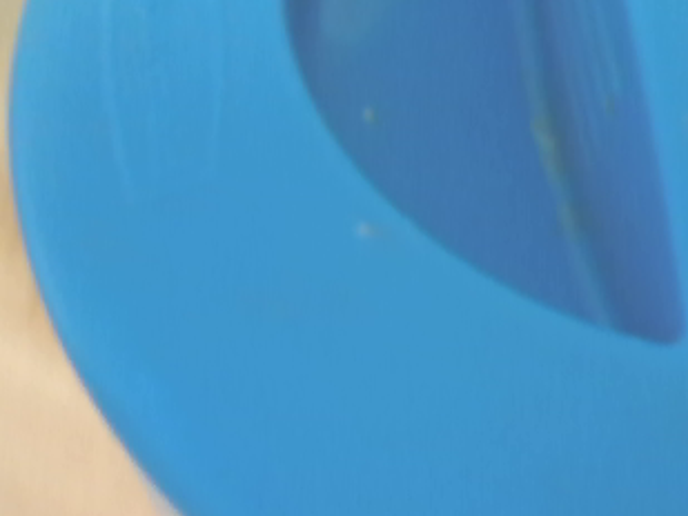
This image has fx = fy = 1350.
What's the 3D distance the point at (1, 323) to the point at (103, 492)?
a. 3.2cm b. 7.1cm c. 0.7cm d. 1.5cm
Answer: b
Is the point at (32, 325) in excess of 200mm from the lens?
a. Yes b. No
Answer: a
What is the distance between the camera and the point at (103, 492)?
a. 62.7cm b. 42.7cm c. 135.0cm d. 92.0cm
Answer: b
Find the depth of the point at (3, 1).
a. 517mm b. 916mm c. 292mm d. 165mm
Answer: a
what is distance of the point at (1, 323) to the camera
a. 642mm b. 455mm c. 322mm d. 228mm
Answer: b
